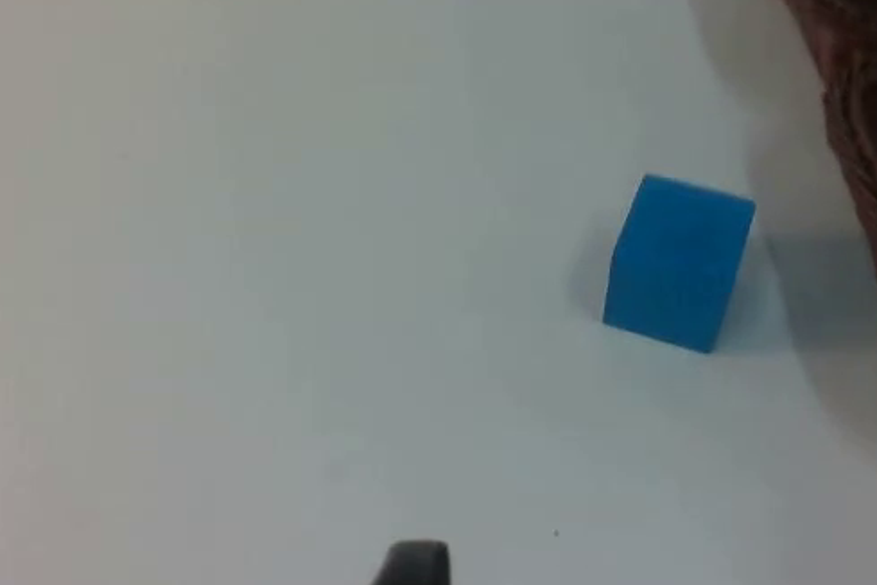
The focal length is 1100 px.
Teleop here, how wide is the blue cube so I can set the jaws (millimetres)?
48 mm
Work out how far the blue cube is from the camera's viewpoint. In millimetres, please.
443 mm
